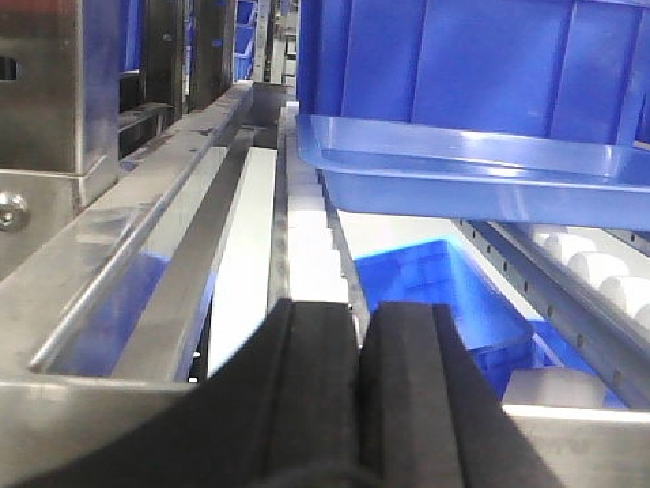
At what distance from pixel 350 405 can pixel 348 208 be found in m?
0.361

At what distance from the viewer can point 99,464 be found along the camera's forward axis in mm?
67

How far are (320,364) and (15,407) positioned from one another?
8.8 cm

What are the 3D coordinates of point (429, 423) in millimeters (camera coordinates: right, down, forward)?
(12, 21, 80)

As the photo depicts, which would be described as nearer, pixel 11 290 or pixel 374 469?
pixel 374 469

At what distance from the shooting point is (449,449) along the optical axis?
0.075 m

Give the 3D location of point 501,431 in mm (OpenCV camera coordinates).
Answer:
(21, 22, 79)

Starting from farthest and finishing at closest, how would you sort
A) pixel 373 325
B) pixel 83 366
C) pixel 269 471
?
1. pixel 83 366
2. pixel 373 325
3. pixel 269 471

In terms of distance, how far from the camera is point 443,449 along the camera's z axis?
0.075m

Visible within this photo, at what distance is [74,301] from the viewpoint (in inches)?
7.54

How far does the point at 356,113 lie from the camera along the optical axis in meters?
0.624

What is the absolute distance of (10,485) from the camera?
13.7cm

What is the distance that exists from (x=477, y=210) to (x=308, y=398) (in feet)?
1.322

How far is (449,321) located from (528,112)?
1.726ft

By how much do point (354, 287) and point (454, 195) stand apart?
10.1 centimetres

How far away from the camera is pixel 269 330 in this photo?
3.86 inches

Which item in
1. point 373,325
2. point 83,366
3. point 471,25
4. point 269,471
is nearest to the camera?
point 269,471

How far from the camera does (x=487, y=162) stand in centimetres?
57.0

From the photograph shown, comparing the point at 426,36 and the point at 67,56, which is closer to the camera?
the point at 67,56

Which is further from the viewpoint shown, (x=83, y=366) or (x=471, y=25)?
(x=471, y=25)

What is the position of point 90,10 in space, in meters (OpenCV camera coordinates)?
(-0.082, -0.082, 0.231)

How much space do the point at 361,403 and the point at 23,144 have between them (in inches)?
7.75

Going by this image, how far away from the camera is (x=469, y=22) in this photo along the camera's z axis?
56.4cm
